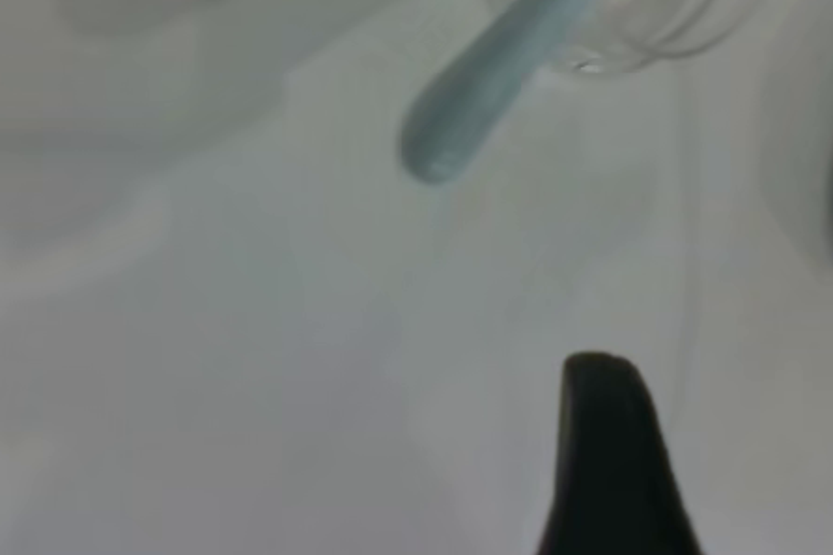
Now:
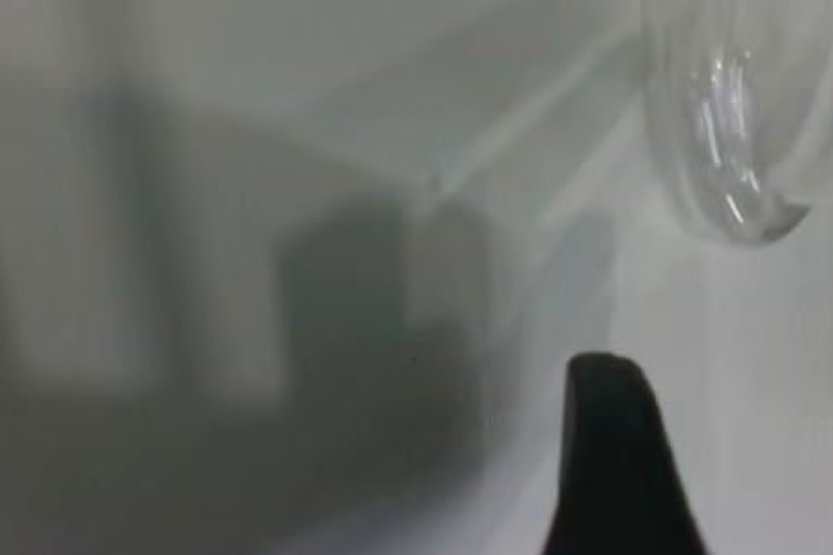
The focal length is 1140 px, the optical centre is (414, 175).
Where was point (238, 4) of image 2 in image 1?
out of view
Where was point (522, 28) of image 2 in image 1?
out of view
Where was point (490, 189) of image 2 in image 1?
[345, 29]
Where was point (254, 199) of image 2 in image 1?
[159, 6]
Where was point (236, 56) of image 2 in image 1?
out of view
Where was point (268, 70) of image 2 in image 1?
out of view
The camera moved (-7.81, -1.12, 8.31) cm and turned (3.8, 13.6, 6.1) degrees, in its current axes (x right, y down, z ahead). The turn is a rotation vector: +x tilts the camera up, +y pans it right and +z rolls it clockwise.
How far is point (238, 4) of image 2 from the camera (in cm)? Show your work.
Match in image 1: out of view, so can't triangulate
Estimated depth: about 9.6 cm
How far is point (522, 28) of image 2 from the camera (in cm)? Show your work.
Match in image 1: out of view, so can't triangulate
Estimated depth: about 13.4 cm
